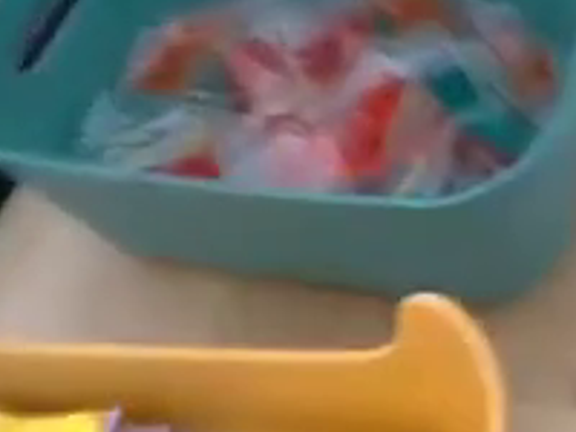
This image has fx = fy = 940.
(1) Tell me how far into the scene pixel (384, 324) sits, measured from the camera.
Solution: approximately 12.4 inches
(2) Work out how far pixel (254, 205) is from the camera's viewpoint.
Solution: approximately 10.5 inches
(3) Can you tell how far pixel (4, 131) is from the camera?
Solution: approximately 13.6 inches
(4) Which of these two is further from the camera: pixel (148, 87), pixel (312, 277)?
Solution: pixel (148, 87)
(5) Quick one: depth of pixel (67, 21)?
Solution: approximately 14.7 inches
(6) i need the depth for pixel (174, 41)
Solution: approximately 15.0 inches
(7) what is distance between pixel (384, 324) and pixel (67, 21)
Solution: approximately 6.3 inches
